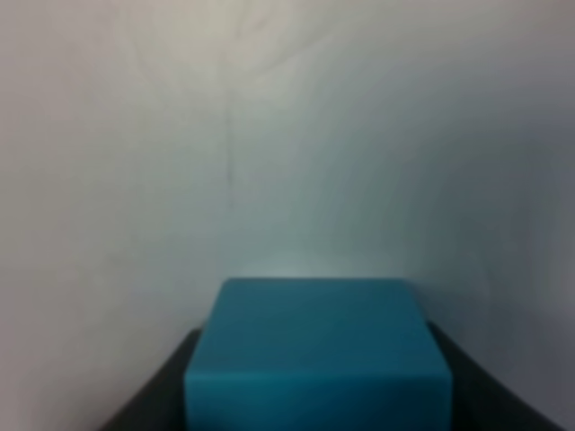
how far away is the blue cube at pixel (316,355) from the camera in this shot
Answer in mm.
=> 94 millimetres
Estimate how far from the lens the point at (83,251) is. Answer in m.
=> 0.12 metres
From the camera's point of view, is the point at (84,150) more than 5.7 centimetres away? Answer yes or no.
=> Yes
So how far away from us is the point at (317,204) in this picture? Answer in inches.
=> 4 inches
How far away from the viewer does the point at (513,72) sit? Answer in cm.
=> 10 centimetres
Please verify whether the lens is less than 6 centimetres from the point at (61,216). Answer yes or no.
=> No
